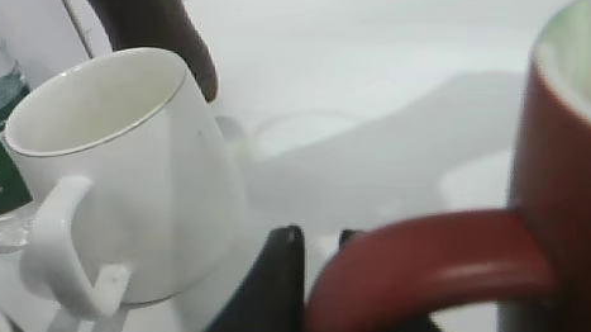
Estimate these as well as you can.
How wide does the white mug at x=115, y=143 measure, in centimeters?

9.0cm

